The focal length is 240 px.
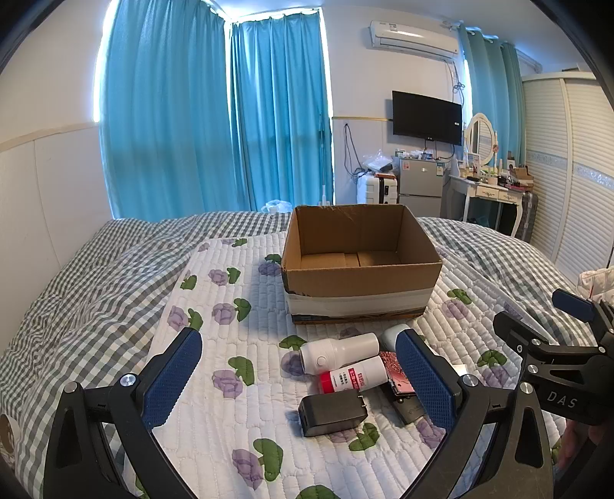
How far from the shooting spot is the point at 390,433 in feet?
0.641

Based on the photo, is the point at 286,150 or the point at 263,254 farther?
the point at 286,150

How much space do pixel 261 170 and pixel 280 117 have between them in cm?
56.3

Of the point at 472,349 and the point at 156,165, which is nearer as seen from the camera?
the point at 472,349

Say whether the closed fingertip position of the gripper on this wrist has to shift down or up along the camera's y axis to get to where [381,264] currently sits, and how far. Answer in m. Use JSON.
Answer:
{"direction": "up", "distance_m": 0.032}

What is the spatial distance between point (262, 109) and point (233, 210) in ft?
3.388

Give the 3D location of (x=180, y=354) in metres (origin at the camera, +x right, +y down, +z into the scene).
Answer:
(-0.048, 0.037, 0.083)

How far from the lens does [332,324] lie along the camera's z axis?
1.136 ft

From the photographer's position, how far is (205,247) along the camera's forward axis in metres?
0.501

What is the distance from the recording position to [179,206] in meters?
1.293

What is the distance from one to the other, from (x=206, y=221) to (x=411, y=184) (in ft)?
5.261

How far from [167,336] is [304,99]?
226.6cm

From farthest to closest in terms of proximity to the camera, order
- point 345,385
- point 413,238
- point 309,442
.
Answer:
point 413,238 → point 345,385 → point 309,442

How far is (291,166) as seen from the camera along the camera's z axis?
83.96 inches

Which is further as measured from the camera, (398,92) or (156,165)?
(398,92)

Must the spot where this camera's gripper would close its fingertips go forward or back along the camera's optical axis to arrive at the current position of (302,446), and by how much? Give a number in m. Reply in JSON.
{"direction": "forward", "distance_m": 0.058}

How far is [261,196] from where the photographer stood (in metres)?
2.281

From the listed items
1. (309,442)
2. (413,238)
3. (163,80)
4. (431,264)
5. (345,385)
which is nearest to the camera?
(309,442)

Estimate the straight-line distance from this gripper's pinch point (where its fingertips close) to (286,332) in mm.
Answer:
219

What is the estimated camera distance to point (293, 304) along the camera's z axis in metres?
0.318

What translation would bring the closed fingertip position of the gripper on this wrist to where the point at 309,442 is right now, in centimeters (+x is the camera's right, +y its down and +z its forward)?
(1.2, 15.1, 6.2)

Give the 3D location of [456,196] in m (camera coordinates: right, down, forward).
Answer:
(1.447, -0.605, 1.737)

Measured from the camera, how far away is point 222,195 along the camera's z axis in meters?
1.840

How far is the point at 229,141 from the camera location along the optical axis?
189.2cm

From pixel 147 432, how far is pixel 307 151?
2.302 m

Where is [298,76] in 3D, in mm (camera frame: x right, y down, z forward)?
(8, -1750, 1716)

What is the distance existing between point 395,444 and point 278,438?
0.125 metres
